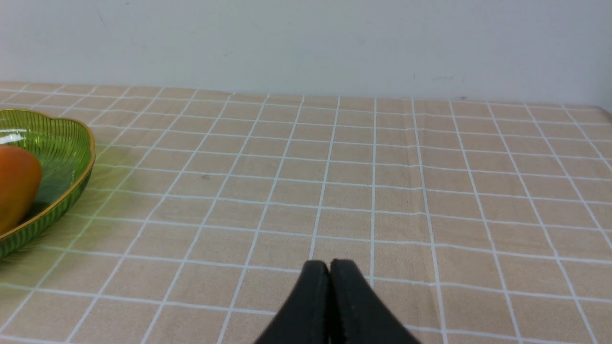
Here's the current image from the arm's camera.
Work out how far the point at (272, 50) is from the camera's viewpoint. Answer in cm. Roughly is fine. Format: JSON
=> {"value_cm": 56}
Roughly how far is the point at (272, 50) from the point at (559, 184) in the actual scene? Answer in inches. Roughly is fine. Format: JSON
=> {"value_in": 14}
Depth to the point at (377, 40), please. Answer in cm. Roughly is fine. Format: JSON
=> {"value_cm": 54}
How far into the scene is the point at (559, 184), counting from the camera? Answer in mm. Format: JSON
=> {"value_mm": 421}
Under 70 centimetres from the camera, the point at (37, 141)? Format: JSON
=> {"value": true}
